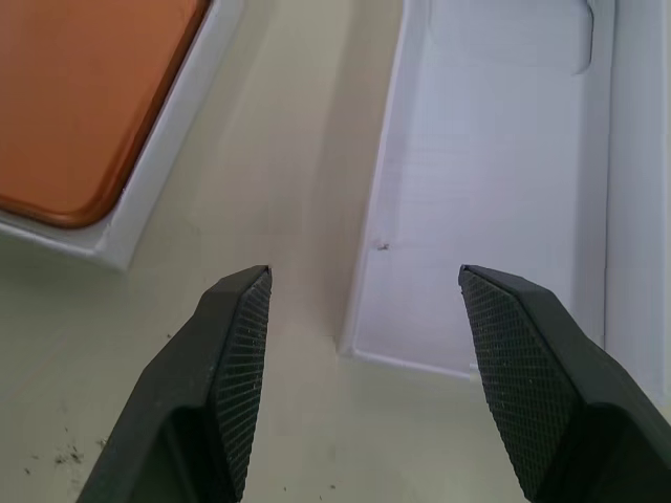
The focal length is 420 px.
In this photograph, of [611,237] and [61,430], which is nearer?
[61,430]

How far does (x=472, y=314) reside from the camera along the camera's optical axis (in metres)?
0.099

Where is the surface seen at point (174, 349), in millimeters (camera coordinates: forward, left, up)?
(66, 25, -16)

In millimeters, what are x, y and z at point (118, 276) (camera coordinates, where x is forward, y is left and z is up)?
(149, 76, -9)

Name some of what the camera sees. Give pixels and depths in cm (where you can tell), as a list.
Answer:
- box wall [158, 178]: 15.3 cm
- phone [85, 116]

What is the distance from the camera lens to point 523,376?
0.071m

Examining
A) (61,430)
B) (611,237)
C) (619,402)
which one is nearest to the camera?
(619,402)

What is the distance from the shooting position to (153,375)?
62 mm

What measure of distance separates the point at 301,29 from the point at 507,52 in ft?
0.316

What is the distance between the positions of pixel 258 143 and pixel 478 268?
0.107 m

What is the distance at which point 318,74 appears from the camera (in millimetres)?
180

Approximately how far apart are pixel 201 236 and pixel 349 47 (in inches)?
4.18

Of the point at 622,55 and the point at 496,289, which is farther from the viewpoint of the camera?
the point at 622,55

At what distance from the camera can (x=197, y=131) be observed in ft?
0.545

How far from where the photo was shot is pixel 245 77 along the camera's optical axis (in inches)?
6.86

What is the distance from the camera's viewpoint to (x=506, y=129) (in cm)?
18.2

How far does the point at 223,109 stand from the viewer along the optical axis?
170 millimetres
